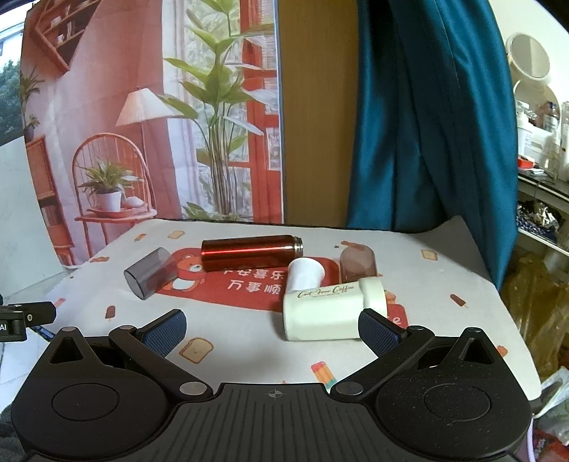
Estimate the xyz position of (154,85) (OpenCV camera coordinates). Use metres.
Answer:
(-0.407, -0.564, 0.729)

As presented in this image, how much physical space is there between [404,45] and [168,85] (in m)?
0.73

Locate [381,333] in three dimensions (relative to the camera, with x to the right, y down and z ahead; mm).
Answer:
(48, 37, 104)

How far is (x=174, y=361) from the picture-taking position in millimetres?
340

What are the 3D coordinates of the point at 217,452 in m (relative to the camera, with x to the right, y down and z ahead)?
(-0.010, 0.037, 0.036)

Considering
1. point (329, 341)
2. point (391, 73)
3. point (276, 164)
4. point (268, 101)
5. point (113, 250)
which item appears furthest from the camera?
point (276, 164)

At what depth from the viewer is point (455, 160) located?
0.42 meters

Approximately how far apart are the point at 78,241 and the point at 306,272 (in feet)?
3.93

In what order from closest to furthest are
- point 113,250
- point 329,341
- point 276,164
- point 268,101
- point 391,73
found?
point 329,341 < point 391,73 < point 113,250 < point 268,101 < point 276,164

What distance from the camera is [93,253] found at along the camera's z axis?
3.598 ft

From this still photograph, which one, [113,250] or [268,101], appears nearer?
[113,250]

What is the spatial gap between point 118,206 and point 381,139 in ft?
3.24

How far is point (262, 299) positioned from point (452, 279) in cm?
39.2

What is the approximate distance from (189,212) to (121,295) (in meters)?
0.56

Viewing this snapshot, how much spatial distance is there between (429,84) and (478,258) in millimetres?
396

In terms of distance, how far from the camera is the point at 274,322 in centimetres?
40.9

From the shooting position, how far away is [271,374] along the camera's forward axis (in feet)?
1.06

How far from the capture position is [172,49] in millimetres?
665

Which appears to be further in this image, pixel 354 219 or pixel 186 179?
pixel 186 179

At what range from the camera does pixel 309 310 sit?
33.6 cm

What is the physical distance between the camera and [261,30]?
0.64m

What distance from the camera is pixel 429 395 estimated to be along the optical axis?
0.156 ft

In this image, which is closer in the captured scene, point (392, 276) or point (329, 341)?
point (329, 341)
